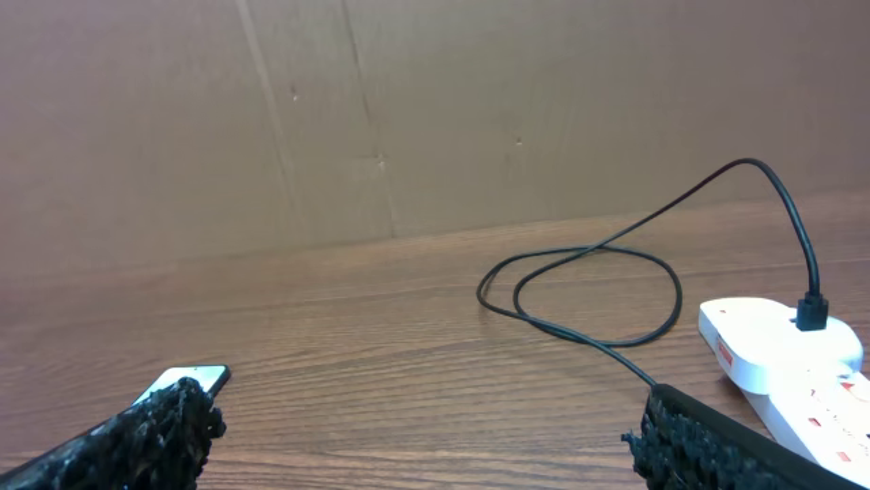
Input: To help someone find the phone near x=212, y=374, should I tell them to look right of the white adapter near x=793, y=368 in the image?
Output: no
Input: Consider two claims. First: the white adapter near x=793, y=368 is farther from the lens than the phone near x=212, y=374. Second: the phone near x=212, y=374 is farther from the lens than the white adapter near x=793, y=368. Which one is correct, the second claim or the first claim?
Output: the second claim
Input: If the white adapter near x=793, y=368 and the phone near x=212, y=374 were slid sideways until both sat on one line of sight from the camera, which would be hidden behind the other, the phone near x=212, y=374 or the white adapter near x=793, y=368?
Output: the phone
